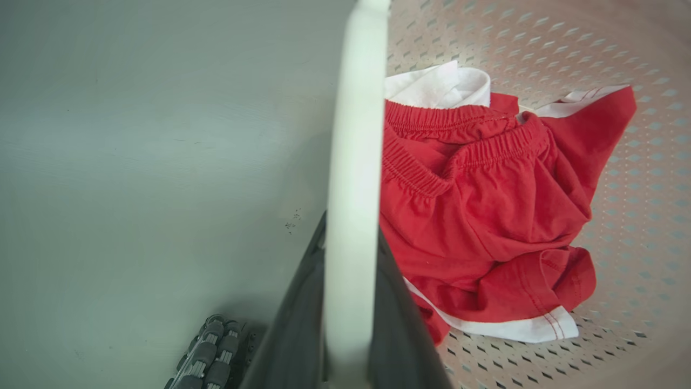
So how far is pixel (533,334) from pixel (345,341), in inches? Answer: Roughly 7.9 in
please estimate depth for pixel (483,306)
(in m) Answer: Roughly 0.193 m
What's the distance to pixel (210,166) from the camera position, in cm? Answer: Roughly 19.8 cm
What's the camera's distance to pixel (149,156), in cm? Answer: Roughly 18.5 cm
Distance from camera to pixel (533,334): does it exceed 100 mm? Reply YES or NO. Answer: YES
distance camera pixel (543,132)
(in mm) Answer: Roughly 189 mm
